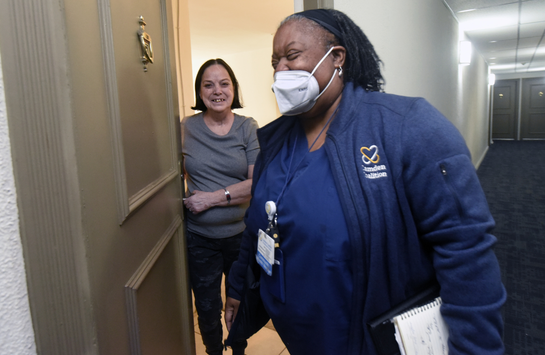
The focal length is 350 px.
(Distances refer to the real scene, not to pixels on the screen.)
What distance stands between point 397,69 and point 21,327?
231 centimetres

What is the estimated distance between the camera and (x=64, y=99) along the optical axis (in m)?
0.54

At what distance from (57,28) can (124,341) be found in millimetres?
626

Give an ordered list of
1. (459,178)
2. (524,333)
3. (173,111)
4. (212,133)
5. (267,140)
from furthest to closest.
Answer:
(524,333) > (212,133) > (173,111) > (267,140) > (459,178)

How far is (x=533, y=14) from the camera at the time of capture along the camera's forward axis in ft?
15.1

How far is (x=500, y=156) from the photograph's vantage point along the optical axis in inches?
354

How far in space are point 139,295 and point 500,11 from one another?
536 centimetres

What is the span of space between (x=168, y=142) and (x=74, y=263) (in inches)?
29.2

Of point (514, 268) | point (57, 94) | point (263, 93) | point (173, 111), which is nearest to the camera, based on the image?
point (57, 94)

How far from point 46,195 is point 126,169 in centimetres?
32

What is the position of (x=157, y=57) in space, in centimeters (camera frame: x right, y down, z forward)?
(-38, -40, 116)

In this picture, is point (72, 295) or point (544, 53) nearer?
point (72, 295)

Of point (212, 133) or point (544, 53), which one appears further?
point (544, 53)

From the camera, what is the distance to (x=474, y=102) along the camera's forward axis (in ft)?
23.2

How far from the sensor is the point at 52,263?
20.3 inches

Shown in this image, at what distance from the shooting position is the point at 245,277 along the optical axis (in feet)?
3.88

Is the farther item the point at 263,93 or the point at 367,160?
the point at 263,93

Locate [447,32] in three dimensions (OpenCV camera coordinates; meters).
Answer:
(2.11, -1.75, 4.23)

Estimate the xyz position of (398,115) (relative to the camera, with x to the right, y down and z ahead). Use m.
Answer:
(0.29, -0.14, 0.81)

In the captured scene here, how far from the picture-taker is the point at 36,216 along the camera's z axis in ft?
1.60

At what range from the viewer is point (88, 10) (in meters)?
0.64

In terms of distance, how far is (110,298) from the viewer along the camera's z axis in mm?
697

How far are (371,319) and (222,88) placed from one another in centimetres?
127
